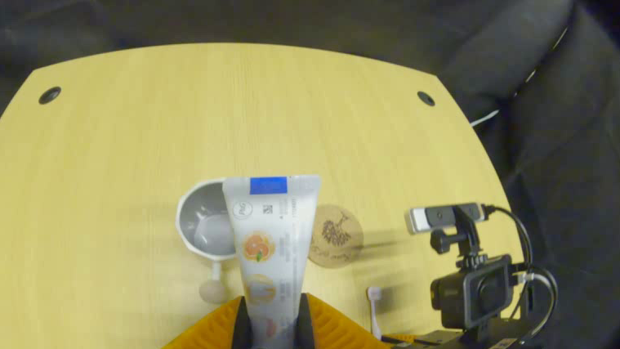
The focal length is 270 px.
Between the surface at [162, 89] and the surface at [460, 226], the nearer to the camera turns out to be the surface at [460, 226].
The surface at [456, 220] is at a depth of 9.4 inches.
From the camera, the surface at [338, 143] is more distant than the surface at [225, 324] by 15.4 inches.
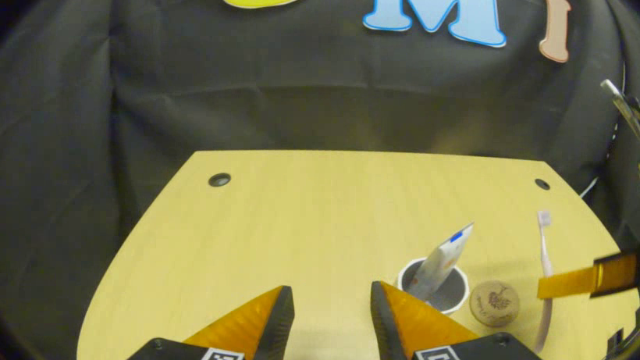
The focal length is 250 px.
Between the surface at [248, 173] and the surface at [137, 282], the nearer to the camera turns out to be the surface at [137, 282].
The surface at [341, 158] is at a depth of 24.8 inches.
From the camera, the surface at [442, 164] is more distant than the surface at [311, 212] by 5.8 inches.
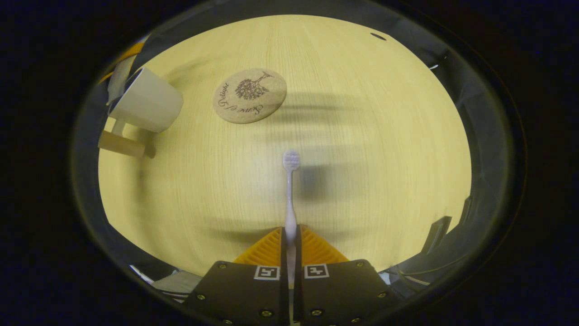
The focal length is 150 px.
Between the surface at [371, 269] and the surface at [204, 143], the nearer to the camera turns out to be the surface at [371, 269].
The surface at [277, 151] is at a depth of 6.5 inches.
